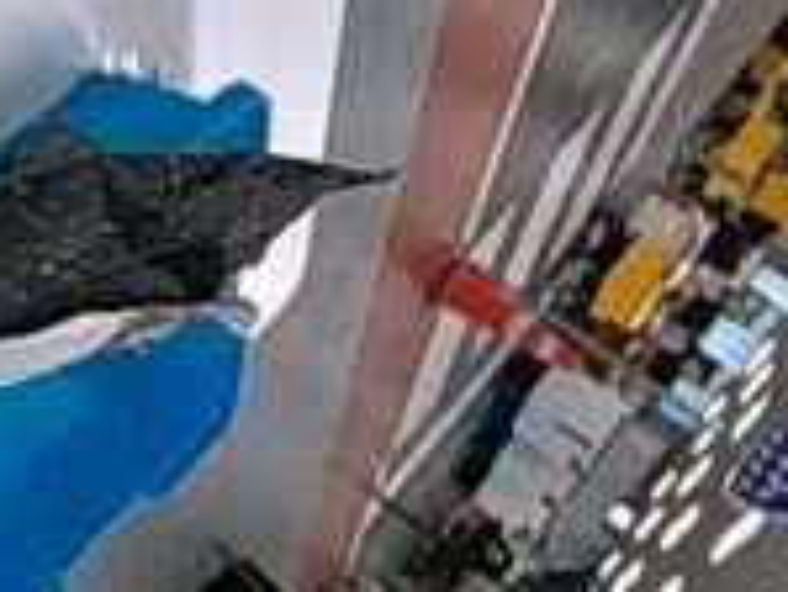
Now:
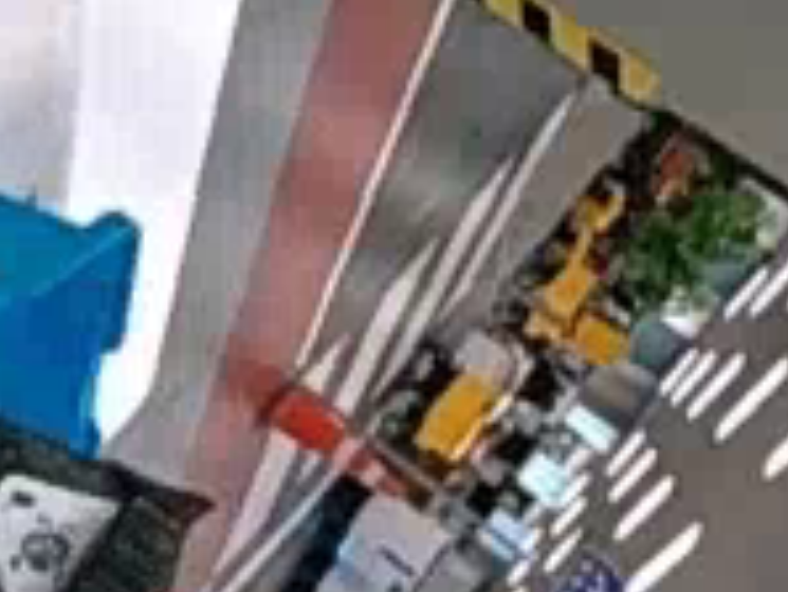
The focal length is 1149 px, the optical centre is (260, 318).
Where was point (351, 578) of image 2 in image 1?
[528, 452]
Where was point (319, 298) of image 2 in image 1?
[483, 169]
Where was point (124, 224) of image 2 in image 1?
[250, 95]
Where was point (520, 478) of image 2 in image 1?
[704, 345]
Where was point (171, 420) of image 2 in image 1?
[333, 302]
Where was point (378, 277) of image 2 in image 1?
[544, 144]
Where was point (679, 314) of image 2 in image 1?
out of view
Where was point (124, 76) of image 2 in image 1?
out of view
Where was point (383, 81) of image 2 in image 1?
out of view
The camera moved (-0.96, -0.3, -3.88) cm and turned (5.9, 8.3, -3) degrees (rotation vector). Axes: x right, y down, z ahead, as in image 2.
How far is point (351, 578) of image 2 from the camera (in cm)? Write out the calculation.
In image 1: (528, 452)
Lens distortion: small
With the camera's turn undone = (528, 452) rotated by (-5.9, -8.3, 3) degrees = (350, 579)
Disparity in x = 350 - 351 = -1 px, too small to triangulate
Depth by eye ~ 950.3 cm
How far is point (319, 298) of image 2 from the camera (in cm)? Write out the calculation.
In image 1: (483, 169)
Lens distortion: small
With the camera's turn undone = (483, 169) rotated by (-5.9, -8.3, 3) degrees = (317, 297)
Disparity in x = 317 - 319 = -2 px, too small to triangulate
Depth by eye ~ 491.2 cm
